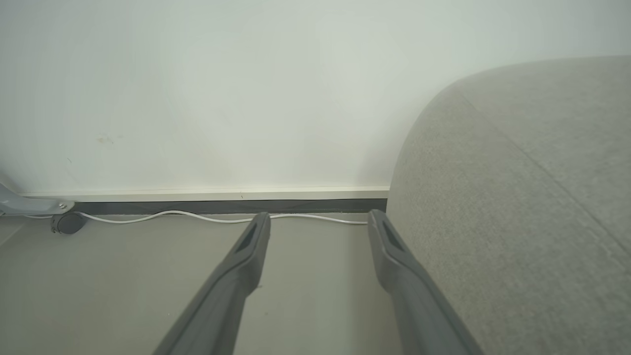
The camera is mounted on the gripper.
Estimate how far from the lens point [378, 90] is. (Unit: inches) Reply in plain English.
Roughly 15.9 inches from the viewpoint.

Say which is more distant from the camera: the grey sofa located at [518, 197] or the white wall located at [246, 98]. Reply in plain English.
That's the white wall.

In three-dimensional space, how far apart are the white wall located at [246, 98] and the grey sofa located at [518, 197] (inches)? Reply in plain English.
Just about 16.3 inches.

